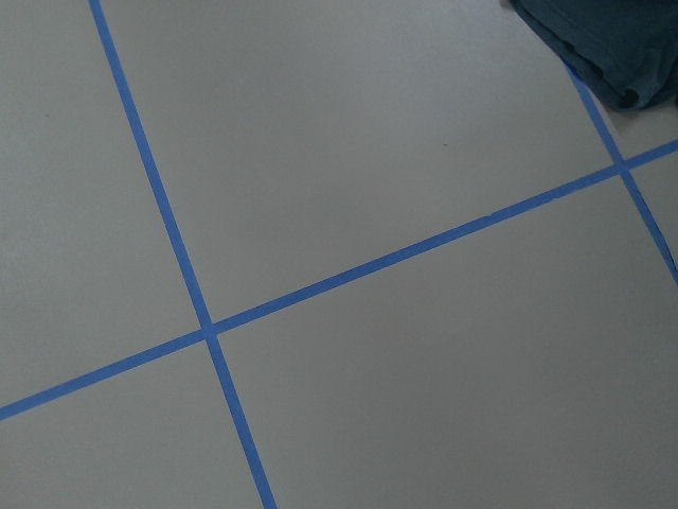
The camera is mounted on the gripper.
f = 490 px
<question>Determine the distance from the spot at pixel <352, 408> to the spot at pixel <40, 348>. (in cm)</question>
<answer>I'd say 27.3 cm.</answer>
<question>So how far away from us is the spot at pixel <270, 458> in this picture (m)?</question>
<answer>Estimated at 0.411 m.</answer>
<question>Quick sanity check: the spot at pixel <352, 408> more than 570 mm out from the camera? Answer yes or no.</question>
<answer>No</answer>
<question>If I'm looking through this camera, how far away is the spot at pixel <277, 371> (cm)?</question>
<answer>It's about 42.2 cm away.</answer>
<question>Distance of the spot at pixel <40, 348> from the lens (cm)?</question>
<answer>I'd estimate 42.3 cm.</answer>
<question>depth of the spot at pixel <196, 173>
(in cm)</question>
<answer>44.9 cm, roughly.</answer>
